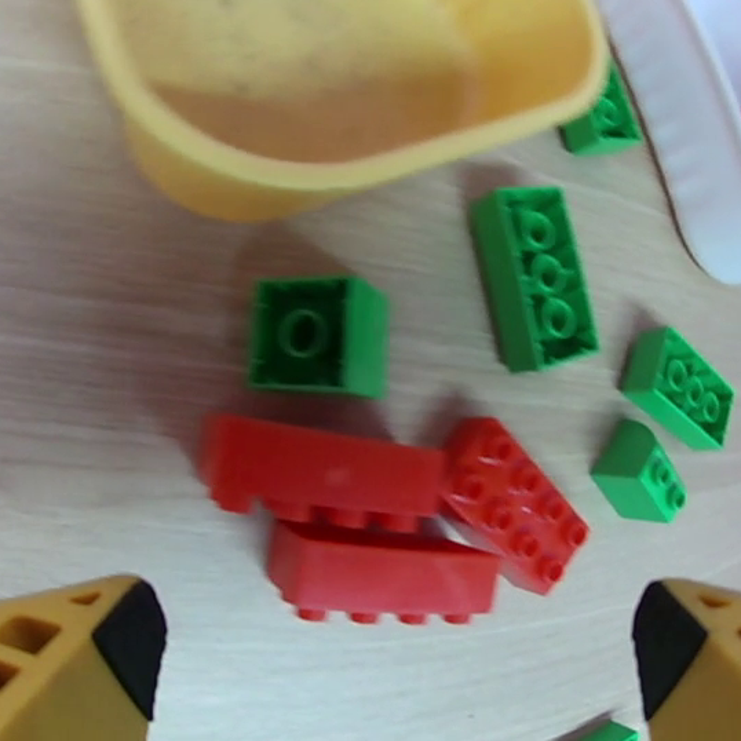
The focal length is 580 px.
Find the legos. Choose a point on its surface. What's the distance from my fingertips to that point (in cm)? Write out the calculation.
Where the fingertips would meet: at (408, 618), depth ≈ 9.0 cm
Legos: at (532, 273), depth ≈ 19.7 cm
Ahead = object depth - fingertip depth = 19.7 - 9.0 = 10.7 cm
Right of the fingertips ≈ 4.5 cm
Down from the fingertips ≈ -7.0 cm
Distance = √(ahead² + right² + down²) = √(10.7² + 4.5² + (-7.0)²) = 13.6 cm
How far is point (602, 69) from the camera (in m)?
0.16
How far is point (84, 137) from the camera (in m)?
0.15
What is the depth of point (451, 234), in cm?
20.8
